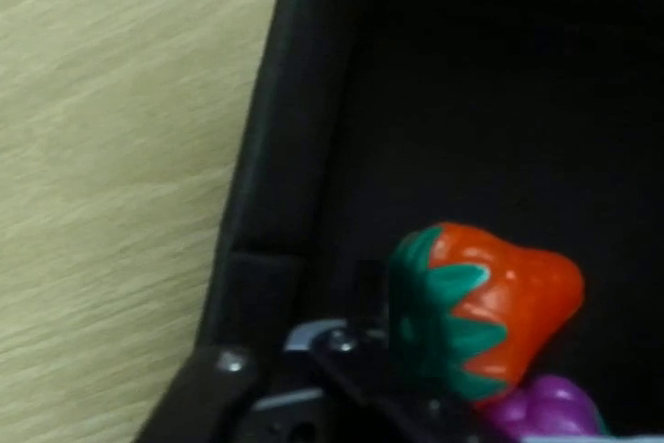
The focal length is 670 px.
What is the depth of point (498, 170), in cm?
19.1
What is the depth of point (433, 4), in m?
0.188
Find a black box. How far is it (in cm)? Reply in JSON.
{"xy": [273, 107], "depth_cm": 13.4}
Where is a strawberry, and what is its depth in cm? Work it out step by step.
Location: (504, 300)
Opposite edges: (389, 288), (550, 340)
Apparent size = sqrt((550 - 389)^2 + (340 - 288)^2) = 169 px
True size ≈ 3.8 cm
Distance from the camera = focal length * true size / apparent size = 670 * 3.8 / 169 = 15.1 cm
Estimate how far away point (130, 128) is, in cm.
20.1
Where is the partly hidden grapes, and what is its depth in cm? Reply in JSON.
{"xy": [551, 410], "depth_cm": 14.2}
